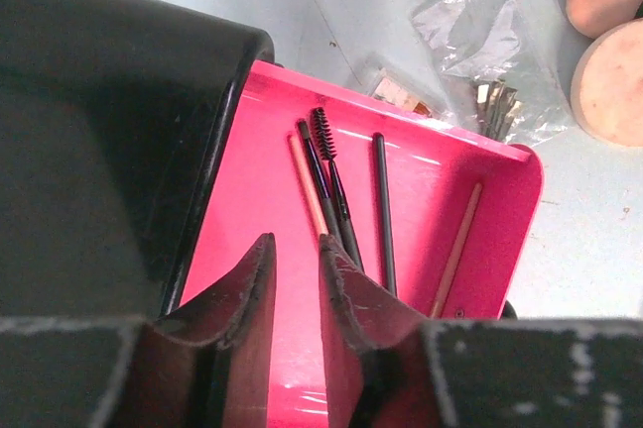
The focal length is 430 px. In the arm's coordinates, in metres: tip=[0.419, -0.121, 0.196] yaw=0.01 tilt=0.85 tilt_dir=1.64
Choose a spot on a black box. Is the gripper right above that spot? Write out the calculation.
Black box: at (28, 151)
Spot straight below the gripper: (305, 224)
Gap right in the image ≈ -0.097 m
Gap up in the image ≈ 0.033 m
Image right, in the arm's axes = (cos(yaw), sin(yaw)) = (cos(0.01), sin(0.01)) = (1.000, 0.010)
Image up, in the arm's axes = (-sin(yaw), cos(yaw)) = (-0.010, 1.000)
Move = gap right × image right + gap up × image up = -0.097 × (1.000, 0.010) + 0.033 × (-0.010, 1.000) = (-0.097, 0.032) m
New position = tip + move = (0.419, -0.121) + (-0.097, 0.032) = (0.322, -0.089) m
Length of the move = √((-0.097)² + 0.032²) = 0.102 m
Lined up (within 0.02 m)? 0.102 ≥ 0.02, so no
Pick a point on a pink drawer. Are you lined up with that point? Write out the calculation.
Pink drawer: at (434, 200)
Spot straight below the gripper: (305, 224)
Gap right in the image ≈ 0.064 m
Gap up in the image ≈ 0.011 m
Image right, in the arm's axes = (cos(yaw), sin(yaw)) = (cos(0.01), sin(0.01)) = (1.000, 0.010)
Image up, in the arm's axes = (-sin(yaw), cos(yaw)) = (-0.010, 1.000)
Move = gap right × image right + gap up × image up = 0.064 × (1.000, 0.010) + 0.011 × (-0.010, 1.000) = (0.064, 0.012) m
New position = tip + move = (0.419, -0.121) + (0.064, 0.012) = (0.483, -0.109) m
Length of the move = √(0.064² + 0.012²) = 0.065 m
Lined up (within 0.02 m)? 0.065 ≥ 0.02, so no
